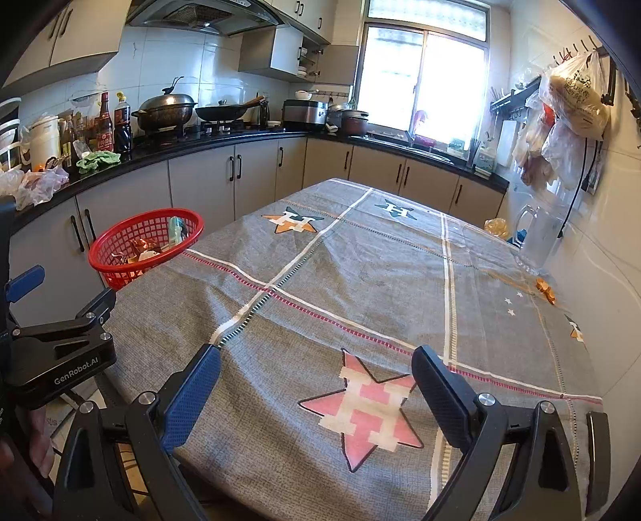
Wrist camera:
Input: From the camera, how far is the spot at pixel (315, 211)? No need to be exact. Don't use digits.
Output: Forty-six centimetres.
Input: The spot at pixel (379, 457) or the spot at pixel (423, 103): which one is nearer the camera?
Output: The spot at pixel (379, 457).
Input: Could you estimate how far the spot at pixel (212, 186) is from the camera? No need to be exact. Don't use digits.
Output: One hundred one centimetres.
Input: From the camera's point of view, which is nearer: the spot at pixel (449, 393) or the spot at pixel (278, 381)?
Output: The spot at pixel (449, 393).
